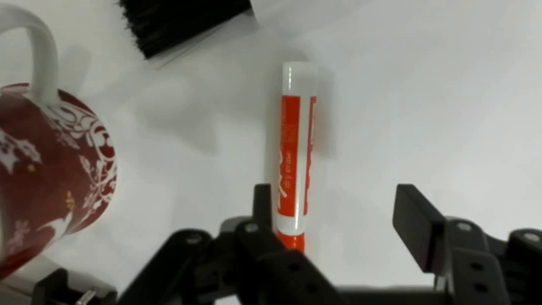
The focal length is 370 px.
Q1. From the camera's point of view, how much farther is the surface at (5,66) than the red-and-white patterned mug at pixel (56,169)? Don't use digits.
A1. Four centimetres

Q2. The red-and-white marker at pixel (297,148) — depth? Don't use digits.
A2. Nineteen centimetres

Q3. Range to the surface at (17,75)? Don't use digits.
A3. Twenty centimetres

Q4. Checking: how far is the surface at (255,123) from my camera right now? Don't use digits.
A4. Twenty-one centimetres

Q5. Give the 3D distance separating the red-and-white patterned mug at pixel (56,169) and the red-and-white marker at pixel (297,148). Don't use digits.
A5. Eleven centimetres

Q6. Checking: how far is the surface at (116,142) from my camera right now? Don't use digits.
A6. Twenty-one centimetres

